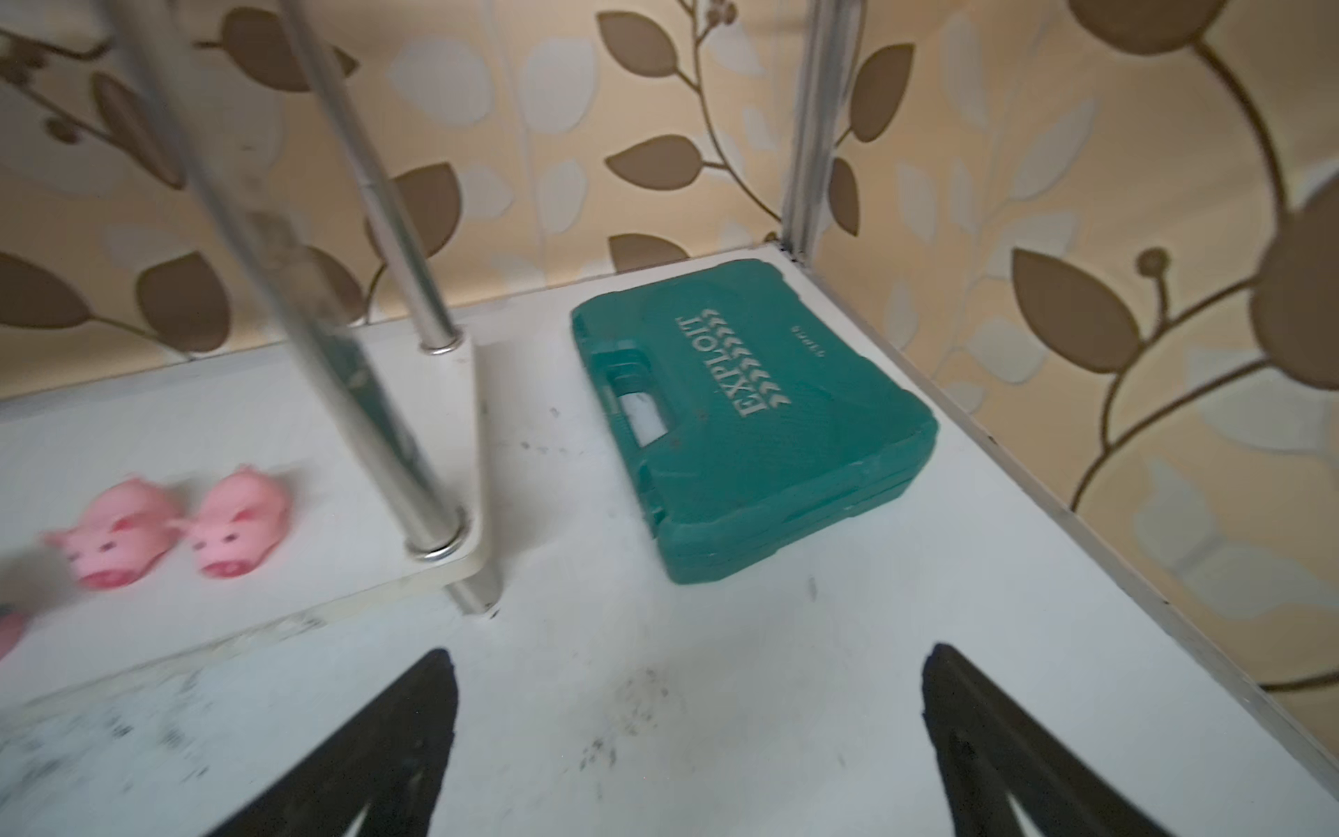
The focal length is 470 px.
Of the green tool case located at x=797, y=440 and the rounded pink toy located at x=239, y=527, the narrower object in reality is the rounded pink toy.
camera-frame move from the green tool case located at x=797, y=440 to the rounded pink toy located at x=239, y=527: 11.5 inches to the left, 1.5 inches down and 2.1 inches back
